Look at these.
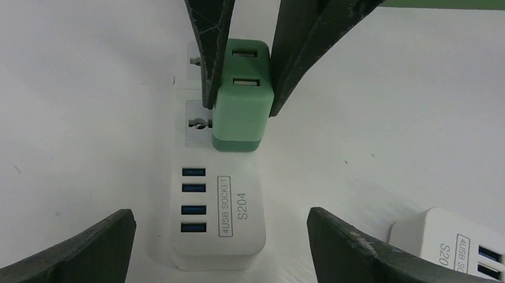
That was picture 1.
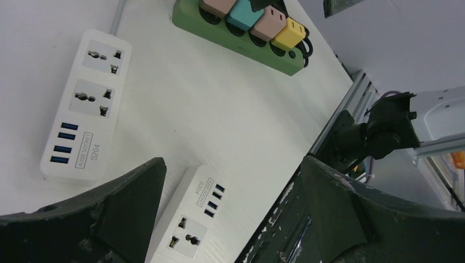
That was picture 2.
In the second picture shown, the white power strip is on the left.
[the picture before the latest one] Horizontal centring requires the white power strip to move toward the left.
